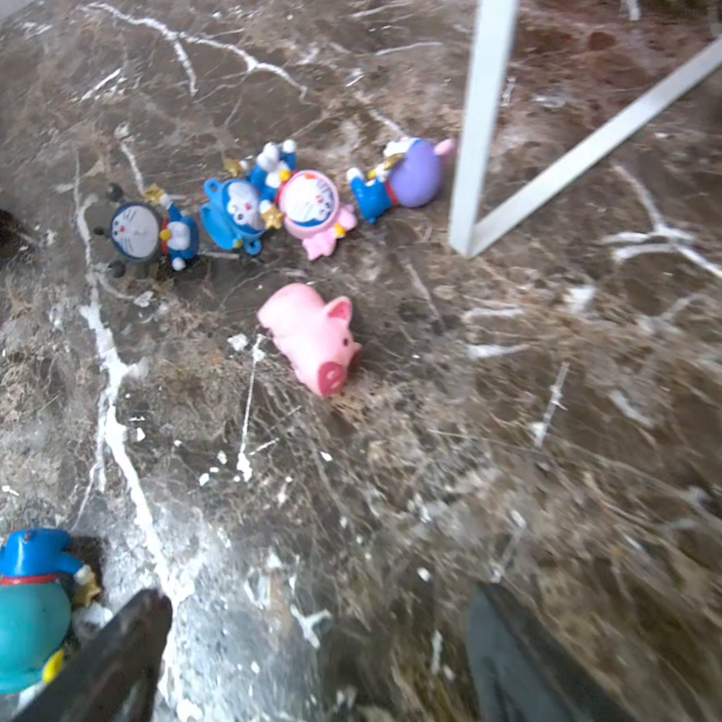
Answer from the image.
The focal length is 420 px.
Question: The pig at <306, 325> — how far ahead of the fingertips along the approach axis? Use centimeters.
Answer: 8.6 cm

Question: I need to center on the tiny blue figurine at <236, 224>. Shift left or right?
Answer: Left

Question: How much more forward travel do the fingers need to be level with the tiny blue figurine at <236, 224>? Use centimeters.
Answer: 14.5 cm

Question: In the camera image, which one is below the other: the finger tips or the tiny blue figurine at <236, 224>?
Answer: The finger tips

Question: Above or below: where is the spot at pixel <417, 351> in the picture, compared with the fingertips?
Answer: Above

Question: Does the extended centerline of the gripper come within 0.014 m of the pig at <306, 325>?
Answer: No

